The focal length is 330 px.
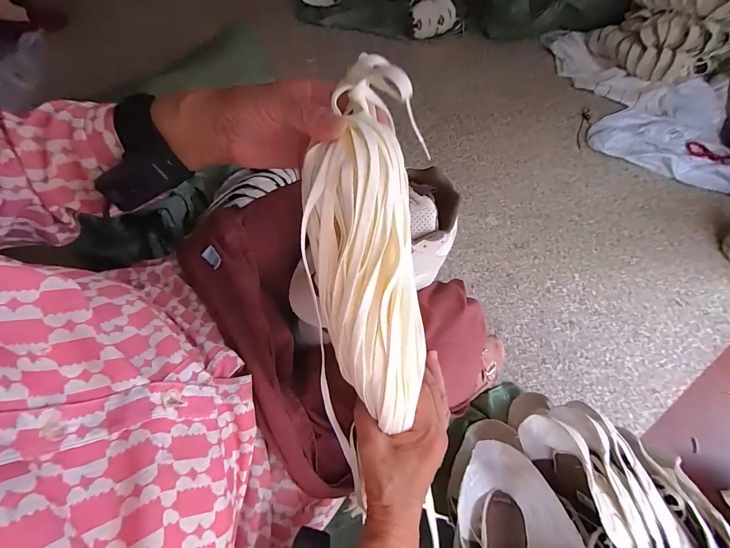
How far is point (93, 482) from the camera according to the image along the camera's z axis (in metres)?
0.183

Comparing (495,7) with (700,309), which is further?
(495,7)

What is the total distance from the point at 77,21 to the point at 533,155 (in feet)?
6.012

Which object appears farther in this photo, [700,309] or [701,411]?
[700,309]

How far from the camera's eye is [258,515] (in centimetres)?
29.2

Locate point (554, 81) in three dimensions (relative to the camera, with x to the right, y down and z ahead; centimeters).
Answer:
(77.5, -78.4, 133.6)

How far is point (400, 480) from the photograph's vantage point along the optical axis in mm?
271

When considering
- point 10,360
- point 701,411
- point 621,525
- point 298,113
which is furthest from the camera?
point 701,411

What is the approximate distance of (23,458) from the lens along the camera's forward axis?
15.5cm

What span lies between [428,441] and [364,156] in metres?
0.236

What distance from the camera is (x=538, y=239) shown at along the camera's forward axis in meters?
0.978

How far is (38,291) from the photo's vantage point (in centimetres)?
19.8

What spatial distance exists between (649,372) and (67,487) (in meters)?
1.082

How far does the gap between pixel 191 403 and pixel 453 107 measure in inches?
50.38

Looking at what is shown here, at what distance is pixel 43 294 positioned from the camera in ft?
0.657

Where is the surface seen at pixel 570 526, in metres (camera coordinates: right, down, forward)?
(0.295, 0.360, 0.469)

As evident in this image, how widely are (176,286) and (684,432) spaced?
1.103 meters

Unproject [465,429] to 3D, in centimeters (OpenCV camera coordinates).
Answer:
(21.6, 33.1, 69.9)

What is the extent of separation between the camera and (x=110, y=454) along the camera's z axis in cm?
19.4

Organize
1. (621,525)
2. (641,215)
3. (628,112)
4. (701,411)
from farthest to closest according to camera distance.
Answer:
1. (628,112)
2. (641,215)
3. (701,411)
4. (621,525)

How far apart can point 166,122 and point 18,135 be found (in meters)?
0.115

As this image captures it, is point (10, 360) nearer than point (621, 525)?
Yes

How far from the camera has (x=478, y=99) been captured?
123.6cm
